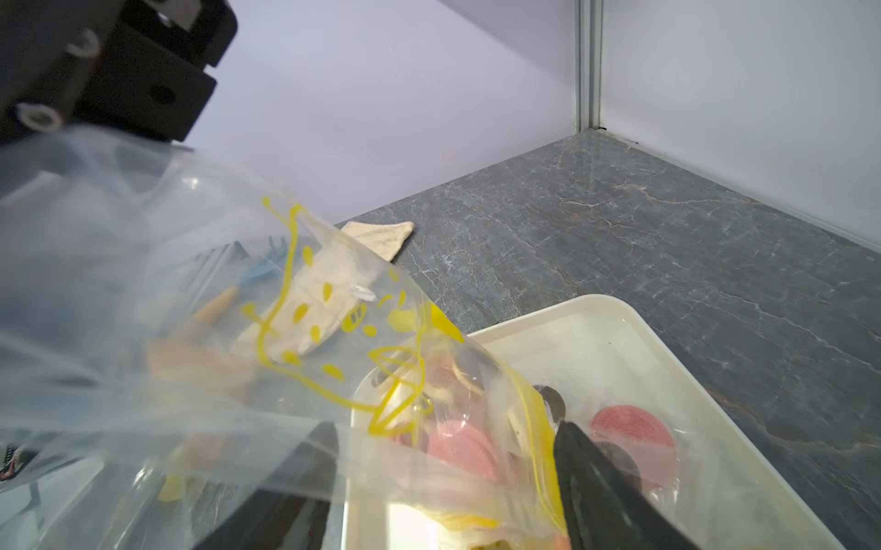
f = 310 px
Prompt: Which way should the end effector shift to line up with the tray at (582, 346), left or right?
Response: right

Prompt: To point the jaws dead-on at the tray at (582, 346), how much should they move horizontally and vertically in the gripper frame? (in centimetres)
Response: right: 10.7, down: 7.1

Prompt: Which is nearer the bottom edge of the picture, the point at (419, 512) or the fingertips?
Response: the point at (419, 512)

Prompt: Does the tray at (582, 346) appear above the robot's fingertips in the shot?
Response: yes

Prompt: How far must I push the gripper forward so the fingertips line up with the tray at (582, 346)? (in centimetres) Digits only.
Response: 12.7

